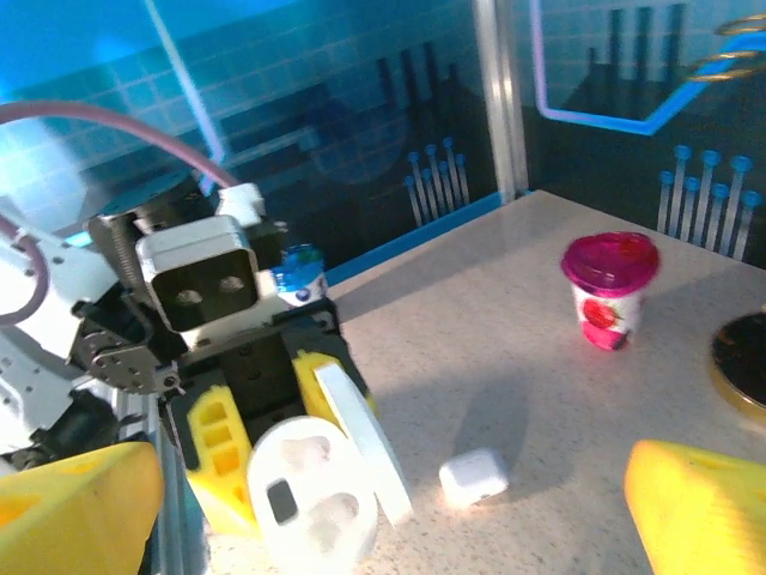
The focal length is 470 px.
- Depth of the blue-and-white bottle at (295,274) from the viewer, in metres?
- 0.644 metres
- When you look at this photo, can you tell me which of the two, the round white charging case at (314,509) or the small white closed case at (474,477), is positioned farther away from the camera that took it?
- the small white closed case
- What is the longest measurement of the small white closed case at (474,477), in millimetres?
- 62 millimetres
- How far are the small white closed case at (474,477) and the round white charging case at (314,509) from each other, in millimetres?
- 291 millimetres
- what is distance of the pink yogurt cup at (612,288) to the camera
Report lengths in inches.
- 18.1 inches
